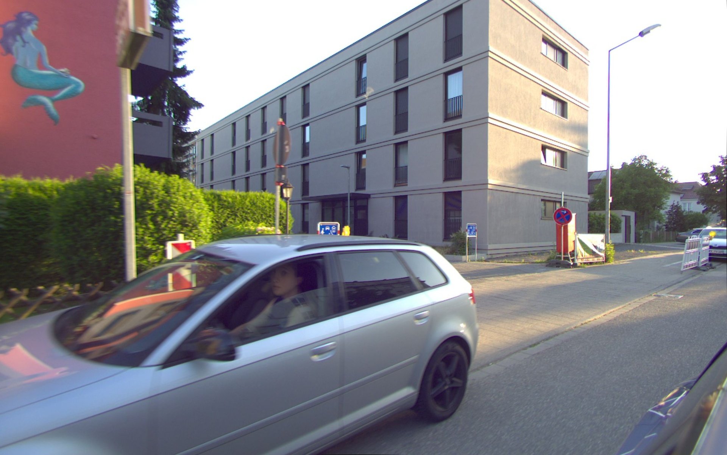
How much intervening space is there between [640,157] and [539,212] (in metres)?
29.4

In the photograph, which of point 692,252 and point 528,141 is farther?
point 528,141

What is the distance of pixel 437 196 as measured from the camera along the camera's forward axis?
19.1 metres

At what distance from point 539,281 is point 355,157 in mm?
16218

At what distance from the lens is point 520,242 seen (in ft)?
60.6

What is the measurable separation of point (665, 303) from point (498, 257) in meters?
9.13

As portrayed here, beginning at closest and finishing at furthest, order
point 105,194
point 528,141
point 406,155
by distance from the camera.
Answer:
point 105,194 < point 528,141 < point 406,155

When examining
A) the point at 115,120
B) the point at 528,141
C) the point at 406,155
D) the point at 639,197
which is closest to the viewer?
the point at 115,120

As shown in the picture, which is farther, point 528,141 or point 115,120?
point 528,141

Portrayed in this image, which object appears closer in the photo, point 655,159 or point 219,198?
point 219,198

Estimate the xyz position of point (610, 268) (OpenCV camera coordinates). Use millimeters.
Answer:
(8253, 1418, 12337)

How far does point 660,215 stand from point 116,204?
1889 inches

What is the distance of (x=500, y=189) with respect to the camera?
1751 cm

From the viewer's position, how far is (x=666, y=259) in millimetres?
15840

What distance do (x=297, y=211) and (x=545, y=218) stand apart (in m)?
17.4

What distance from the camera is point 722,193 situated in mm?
33340

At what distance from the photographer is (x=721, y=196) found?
3333cm

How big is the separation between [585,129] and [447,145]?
11.2m

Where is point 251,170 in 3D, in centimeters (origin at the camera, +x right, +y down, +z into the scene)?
(-1001, -475, 3530)

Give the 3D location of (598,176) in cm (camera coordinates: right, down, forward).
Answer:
(3254, -601, 5090)

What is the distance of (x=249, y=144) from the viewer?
35.8 metres

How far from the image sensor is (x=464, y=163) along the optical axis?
17.9 m

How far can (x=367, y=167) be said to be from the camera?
75.8 feet
